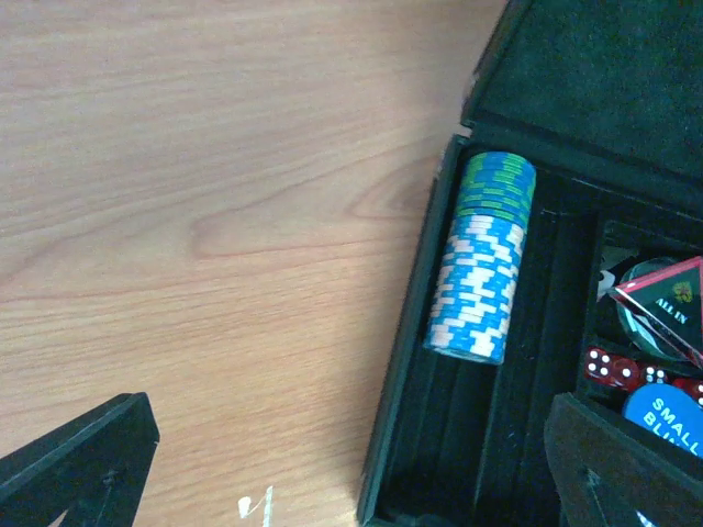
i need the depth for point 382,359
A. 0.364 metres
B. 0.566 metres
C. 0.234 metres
C.

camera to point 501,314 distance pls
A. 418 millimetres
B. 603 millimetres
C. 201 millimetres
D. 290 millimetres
C.

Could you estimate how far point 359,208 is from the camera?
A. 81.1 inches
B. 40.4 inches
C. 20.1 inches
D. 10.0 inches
D.

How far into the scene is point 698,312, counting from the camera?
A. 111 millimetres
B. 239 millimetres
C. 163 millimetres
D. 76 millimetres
B.

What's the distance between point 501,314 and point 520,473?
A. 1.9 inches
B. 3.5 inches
B.

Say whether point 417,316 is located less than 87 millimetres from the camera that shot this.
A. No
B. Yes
A.

